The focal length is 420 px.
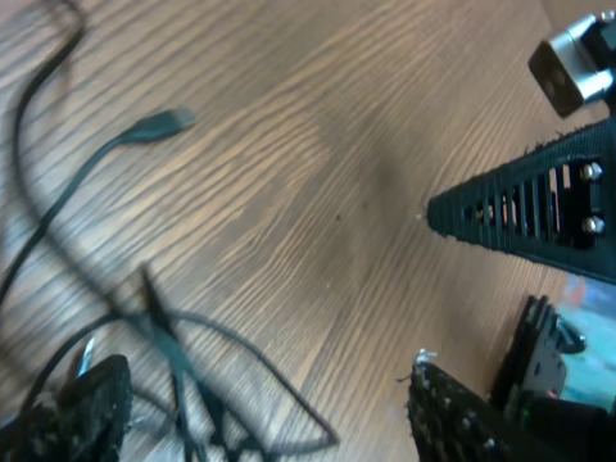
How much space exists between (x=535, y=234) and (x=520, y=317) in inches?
13.85

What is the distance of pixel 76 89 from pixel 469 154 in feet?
1.289

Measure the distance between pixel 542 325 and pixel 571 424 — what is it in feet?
0.430

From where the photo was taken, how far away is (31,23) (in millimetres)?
215

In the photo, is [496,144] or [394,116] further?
[496,144]

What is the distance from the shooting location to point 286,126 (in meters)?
0.316

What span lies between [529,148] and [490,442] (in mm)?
580

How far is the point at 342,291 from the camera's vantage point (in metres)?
0.328

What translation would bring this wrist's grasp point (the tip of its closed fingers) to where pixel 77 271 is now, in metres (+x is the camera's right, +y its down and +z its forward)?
(-0.115, -0.012, 0.118)

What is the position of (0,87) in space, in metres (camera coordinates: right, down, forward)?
(-0.158, -0.074, 0.202)

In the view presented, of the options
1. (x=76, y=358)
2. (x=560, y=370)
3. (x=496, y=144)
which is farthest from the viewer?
(x=496, y=144)

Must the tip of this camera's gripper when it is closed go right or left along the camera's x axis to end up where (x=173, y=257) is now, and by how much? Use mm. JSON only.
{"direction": "left", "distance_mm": 74}

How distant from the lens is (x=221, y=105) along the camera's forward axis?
0.283 meters

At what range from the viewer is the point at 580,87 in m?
0.221

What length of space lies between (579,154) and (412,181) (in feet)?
0.750

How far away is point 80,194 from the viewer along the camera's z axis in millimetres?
219

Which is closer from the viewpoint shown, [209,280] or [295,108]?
[209,280]

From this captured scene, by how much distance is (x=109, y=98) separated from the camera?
23.6 centimetres

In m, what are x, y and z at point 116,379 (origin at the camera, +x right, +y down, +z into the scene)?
(-0.040, 0.031, 0.084)

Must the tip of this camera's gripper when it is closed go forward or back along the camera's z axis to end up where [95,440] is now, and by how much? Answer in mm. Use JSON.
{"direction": "back", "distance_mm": 17}

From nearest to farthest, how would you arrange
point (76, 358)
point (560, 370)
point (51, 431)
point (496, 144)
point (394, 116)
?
1. point (51, 431)
2. point (76, 358)
3. point (394, 116)
4. point (560, 370)
5. point (496, 144)

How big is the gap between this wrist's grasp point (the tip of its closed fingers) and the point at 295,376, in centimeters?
20.7

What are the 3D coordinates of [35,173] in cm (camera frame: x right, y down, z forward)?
(-14.2, -3.0, 20.7)

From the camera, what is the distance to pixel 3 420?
18.5 centimetres

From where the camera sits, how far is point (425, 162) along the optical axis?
1.374 ft

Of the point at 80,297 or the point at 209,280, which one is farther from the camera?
the point at 209,280

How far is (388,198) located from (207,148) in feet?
0.573
